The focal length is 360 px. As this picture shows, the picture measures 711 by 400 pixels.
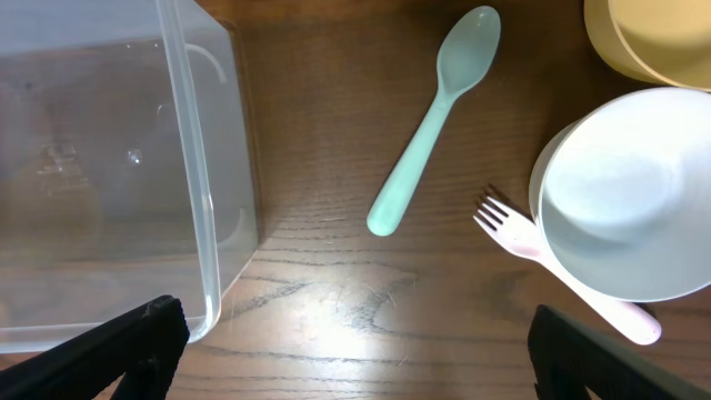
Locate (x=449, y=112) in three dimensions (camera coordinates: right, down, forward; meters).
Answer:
(0.065, -0.057, 0.241)

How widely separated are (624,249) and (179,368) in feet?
1.14

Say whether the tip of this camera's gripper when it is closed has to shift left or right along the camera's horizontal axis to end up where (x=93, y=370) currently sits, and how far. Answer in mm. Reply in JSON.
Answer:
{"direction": "left", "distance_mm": 47}

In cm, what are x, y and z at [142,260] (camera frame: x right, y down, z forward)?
(-16.3, 4.8, 27.9)

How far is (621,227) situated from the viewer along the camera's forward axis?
9.64 inches

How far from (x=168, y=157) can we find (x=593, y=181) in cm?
29.8

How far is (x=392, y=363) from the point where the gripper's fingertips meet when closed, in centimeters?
20.9

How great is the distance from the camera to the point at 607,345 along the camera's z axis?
0.07 m

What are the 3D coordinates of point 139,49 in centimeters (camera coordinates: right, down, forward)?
(-14.9, -10.4, 25.0)

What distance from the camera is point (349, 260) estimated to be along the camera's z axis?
0.873 feet

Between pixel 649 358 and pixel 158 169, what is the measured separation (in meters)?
0.38

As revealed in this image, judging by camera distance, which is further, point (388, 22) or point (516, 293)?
point (516, 293)

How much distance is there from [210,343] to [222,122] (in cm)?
17.7

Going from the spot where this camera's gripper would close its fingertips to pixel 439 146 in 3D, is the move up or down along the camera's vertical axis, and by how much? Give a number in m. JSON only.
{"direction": "up", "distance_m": 0.070}

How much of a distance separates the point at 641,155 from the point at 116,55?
36.4cm

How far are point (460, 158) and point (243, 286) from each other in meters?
0.19

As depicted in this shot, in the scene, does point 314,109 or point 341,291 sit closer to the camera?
point 314,109

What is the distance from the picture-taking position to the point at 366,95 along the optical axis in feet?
0.80

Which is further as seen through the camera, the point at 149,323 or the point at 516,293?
the point at 516,293

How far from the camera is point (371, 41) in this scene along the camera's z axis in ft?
0.78

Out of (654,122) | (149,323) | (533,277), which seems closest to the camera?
(149,323)

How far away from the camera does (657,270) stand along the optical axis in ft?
0.72

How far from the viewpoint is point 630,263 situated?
0.761 ft

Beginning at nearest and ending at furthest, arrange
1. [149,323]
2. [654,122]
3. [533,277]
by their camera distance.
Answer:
[149,323] → [654,122] → [533,277]

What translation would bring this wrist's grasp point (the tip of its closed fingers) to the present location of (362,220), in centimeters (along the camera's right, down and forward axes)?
(0.8, -1.9, 16.5)

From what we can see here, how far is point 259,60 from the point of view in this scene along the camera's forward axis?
0.805ft

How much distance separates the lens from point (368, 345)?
27.7cm
